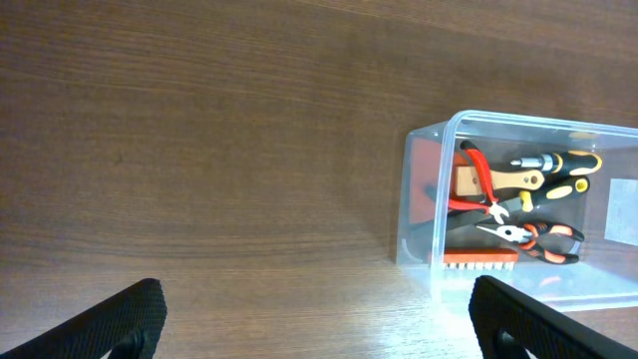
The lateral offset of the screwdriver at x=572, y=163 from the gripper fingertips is 0.32 m right.
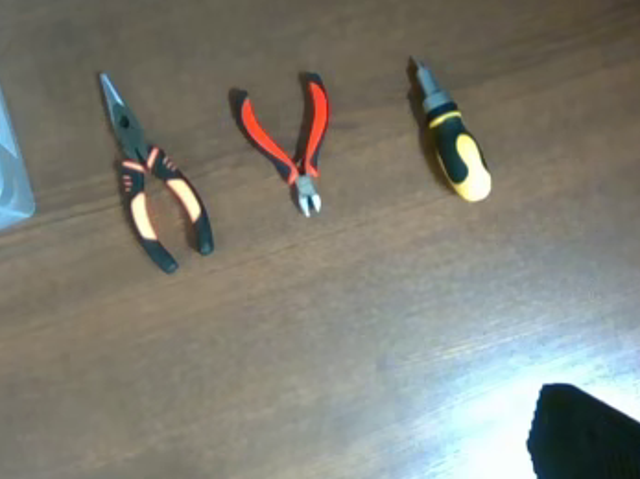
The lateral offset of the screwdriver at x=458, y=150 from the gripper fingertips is 0.16 m right.
